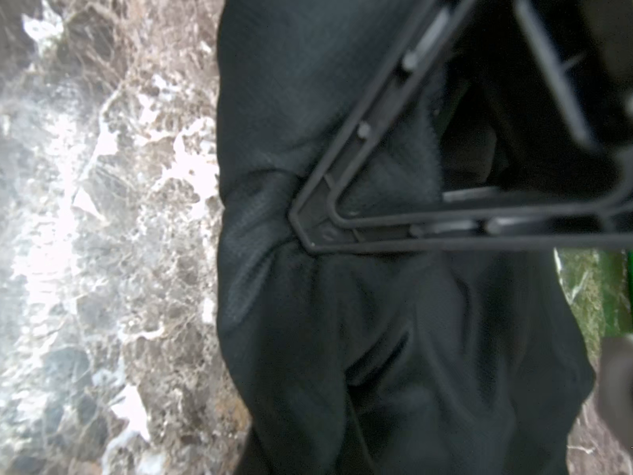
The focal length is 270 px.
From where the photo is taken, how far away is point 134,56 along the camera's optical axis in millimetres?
105

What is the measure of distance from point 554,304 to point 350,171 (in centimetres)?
21.1

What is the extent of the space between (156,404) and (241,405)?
1.28 inches

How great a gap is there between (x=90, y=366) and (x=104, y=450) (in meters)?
0.029

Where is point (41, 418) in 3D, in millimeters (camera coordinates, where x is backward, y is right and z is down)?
(-83, -94, 58)

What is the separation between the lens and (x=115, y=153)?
99 millimetres

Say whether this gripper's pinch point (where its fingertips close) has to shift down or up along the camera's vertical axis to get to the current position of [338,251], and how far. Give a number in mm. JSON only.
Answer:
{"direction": "up", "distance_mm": 46}

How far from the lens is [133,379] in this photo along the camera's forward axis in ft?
0.313

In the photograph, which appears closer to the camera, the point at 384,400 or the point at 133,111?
the point at 133,111

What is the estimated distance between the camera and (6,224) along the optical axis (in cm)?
8.3

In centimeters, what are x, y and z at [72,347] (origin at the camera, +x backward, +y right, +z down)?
(-8.8, -8.8, 3.7)

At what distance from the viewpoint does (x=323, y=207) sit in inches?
3.20

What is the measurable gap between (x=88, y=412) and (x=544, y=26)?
0.162 metres

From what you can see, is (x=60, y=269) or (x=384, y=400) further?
(x=384, y=400)

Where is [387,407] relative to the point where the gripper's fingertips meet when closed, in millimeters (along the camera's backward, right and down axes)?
(-33, 40, 23)

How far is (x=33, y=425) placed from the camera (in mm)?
82

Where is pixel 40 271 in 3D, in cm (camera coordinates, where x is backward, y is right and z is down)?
(-8.6, -9.8, 1.1)

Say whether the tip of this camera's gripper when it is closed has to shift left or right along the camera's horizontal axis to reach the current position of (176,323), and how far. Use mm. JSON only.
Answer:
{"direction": "left", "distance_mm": 50}

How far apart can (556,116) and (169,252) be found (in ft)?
0.403

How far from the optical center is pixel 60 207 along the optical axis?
9.0cm

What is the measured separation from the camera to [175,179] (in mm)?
108

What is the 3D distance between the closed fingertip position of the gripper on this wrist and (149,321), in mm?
62

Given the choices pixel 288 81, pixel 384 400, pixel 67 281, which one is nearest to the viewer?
pixel 288 81

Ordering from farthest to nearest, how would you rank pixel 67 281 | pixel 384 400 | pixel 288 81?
pixel 384 400
pixel 67 281
pixel 288 81

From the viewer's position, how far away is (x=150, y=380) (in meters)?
0.098

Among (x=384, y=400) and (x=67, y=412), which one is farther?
(x=384, y=400)

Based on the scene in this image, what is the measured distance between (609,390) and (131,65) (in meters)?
0.382
